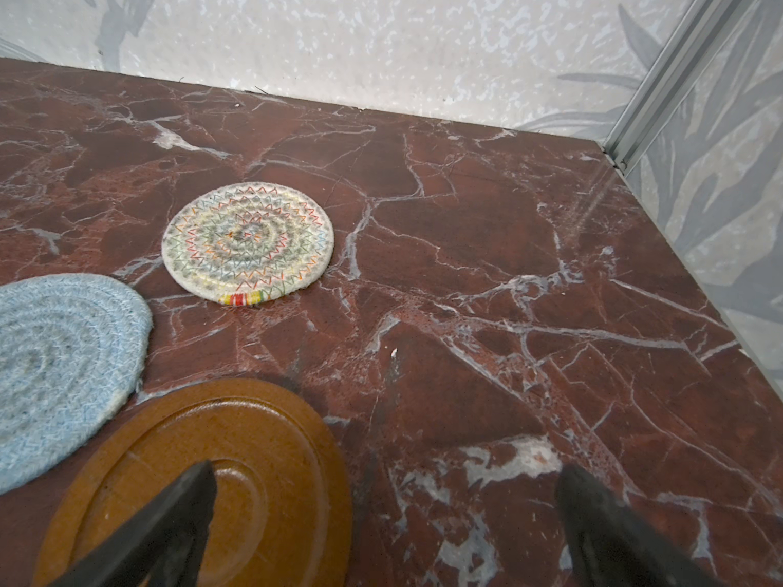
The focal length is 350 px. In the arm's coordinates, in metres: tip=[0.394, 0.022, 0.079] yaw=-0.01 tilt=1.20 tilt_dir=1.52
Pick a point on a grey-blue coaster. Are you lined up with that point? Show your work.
Grey-blue coaster: pixel (21, 370)
Spot straight below the gripper: (356, 528)
Gap right in the picture ≈ -0.158 m
Gap up in the picture ≈ 0.054 m
Picture right, in the arm's axes = (cos(yaw), sin(yaw)) = (cos(-0.01), sin(-0.01)) = (1.000, -0.010)
Picture up, in the arm's axes = (-sin(yaw), cos(yaw)) = (0.010, 1.000)
Move = gap right * picture right + gap up * picture up = -0.158 * (1.000, -0.010) + 0.054 * (0.010, 1.000) = (-0.157, 0.056) m
New position = tip + move = (0.394, 0.022) + (-0.157, 0.056) = (0.237, 0.078) m
Distance to move = sqrt((-0.157)^2 + 0.056^2) = 0.167 m
Lined up (within 0.02 m)? 0.167 >= 0.02, so no
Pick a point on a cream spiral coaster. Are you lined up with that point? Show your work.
Cream spiral coaster: pixel (247, 243)
Spot straight below the gripper: (356, 528)
Gap right in the picture ≈ -0.077 m
Gap up in the picture ≈ 0.145 m
Picture right, in the arm's axes = (cos(yaw), sin(yaw)) = (cos(-0.01), sin(-0.01)) = (1.000, -0.010)
Picture up, in the arm's axes = (-sin(yaw), cos(yaw)) = (0.010, 1.000)
Move = gap right * picture right + gap up * picture up = -0.077 * (1.000, -0.010) + 0.145 * (0.010, 1.000) = (-0.076, 0.146) m
New position = tip + move = (0.394, 0.022) + (-0.076, 0.146) = (0.318, 0.168) m
Distance to move = sqrt((-0.076)^2 + 0.146^2) = 0.165 m
Lined up (within 0.02 m)? 0.165 >= 0.02, so no
